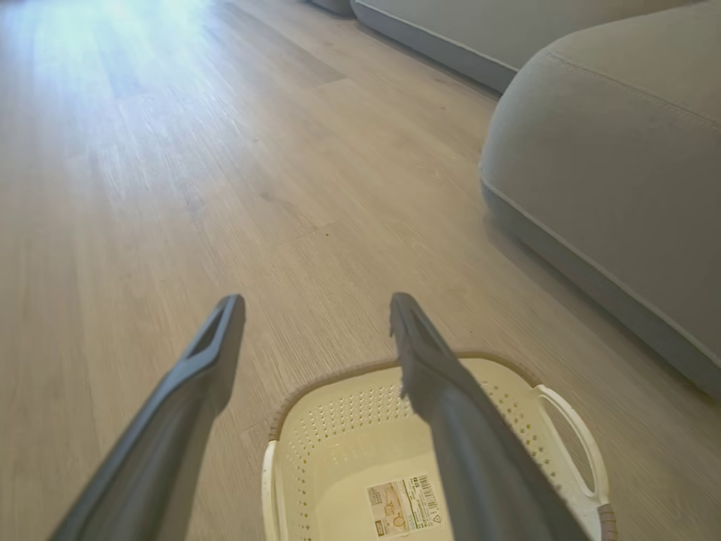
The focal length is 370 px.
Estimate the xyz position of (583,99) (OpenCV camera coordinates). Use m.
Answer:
(0.294, -0.227, 0.499)

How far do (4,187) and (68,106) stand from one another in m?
0.459

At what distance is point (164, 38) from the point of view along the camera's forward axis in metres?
1.554

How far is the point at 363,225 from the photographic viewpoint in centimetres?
80.0

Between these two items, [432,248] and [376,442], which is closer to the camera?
[376,442]

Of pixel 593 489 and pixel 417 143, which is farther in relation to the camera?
pixel 417 143

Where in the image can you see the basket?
(331, 374)

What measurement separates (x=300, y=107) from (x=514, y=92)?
0.738 meters

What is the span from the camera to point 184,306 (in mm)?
657

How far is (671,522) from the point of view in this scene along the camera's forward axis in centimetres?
47.1

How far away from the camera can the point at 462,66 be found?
1185mm

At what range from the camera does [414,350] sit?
0.085m

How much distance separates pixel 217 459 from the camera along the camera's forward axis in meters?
0.500

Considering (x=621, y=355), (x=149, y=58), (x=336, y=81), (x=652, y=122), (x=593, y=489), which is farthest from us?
(x=149, y=58)

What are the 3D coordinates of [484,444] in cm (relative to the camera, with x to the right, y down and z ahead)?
(2.1, 2.9, 6.4)

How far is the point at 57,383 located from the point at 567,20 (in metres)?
1.283

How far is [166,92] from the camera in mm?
1208

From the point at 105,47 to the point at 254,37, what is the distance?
0.683m
